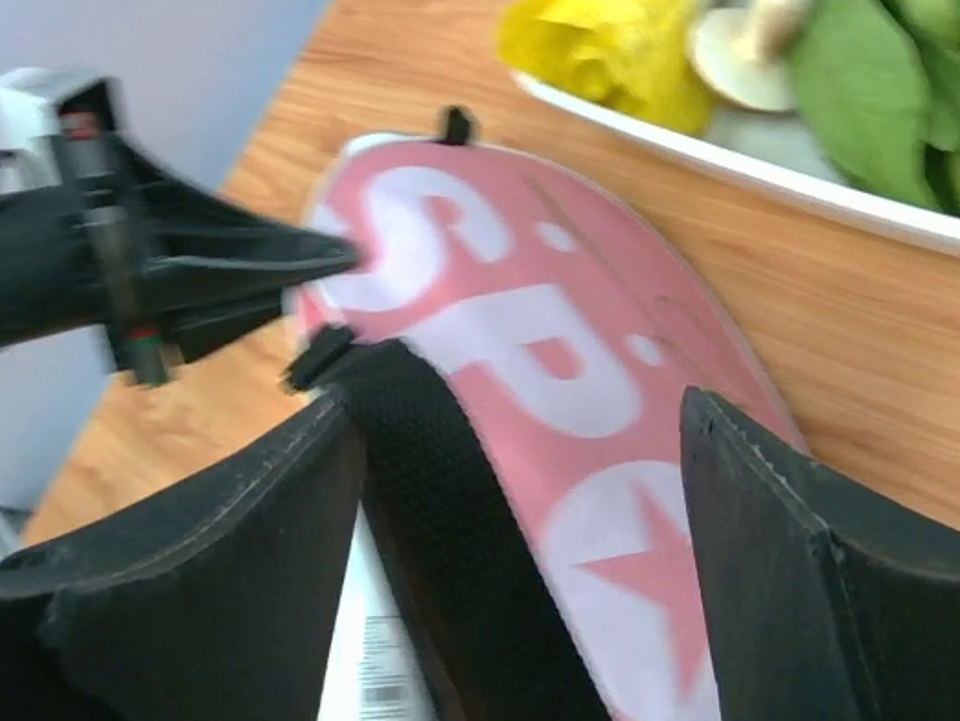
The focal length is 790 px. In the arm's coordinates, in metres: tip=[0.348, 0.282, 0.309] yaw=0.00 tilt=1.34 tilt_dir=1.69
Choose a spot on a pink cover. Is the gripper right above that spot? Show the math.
Pink cover: at (528, 286)
Going straight down, the gripper lands at: (789, 572)
Error right in the picture ~ -0.063 m
Error up in the picture ~ 0.103 m
Picture right, in the arm's axes = (cos(yaw), sin(yaw)) = (cos(0.00), sin(0.00)) = (1.000, 0.000)
Picture up, in the arm's axes = (-sin(yaw), cos(yaw)) = (0.000, 1.000)
Move = error right * picture right + error up * picture up = -0.063 * (1.000, 0.000) + 0.103 * (0.000, 1.000) = (-0.063, 0.103) m
Target = tip + move = (0.348, 0.282) + (-0.063, 0.103) = (0.285, 0.385) m
Distance to move = sqrt((-0.063)**2 + 0.103**2) = 0.121 m
Lined up (within 0.02 m)? 0.121 >= 0.02, so no
